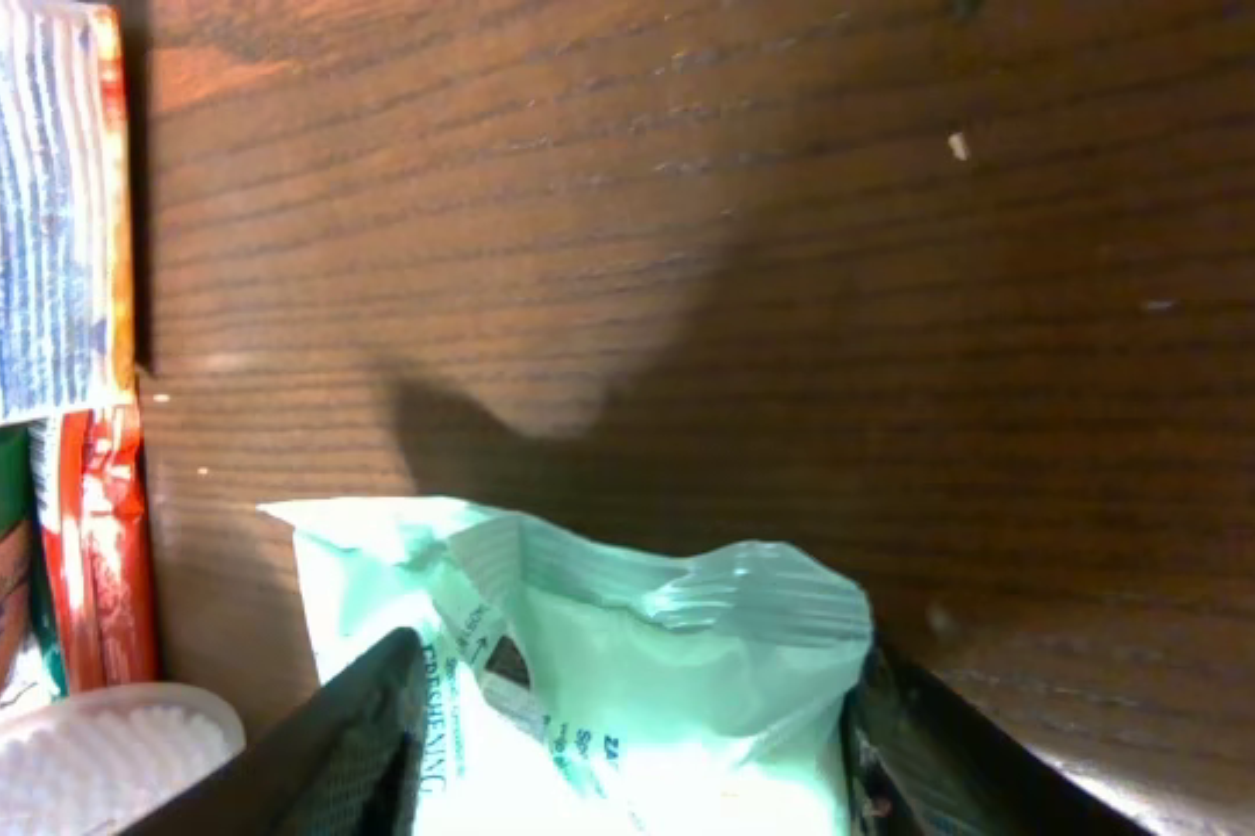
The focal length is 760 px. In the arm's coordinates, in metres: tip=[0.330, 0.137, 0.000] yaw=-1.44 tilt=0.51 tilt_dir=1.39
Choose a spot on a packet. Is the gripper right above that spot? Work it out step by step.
Packet: at (651, 728)
Going straight down, the gripper lands at: (619, 691)
Gap right in the image: about 0.007 m
Gap up in the image: about 0.001 m
Image right, in the arm's axes = (cos(yaw), sin(yaw)) = (cos(-1.44), sin(-1.44)) = (0.130, -0.991)
Image up, in the arm's axes = (-sin(yaw), cos(yaw)) = (0.991, 0.130)
Move = gap right * image right + gap up * image up = 0.007 * (0.130, -0.991) + 0.001 * (0.991, 0.130) = (0.002, -0.007) m
New position = tip + move = (0.330, 0.137) + (0.002, -0.007) = (0.332, 0.130) m
Distance to move = sqrt(0.002^2 + (-0.007)^2) = 0.007 m
Lined up (within 0.02 m)? 0.007 < 0.02, so yes
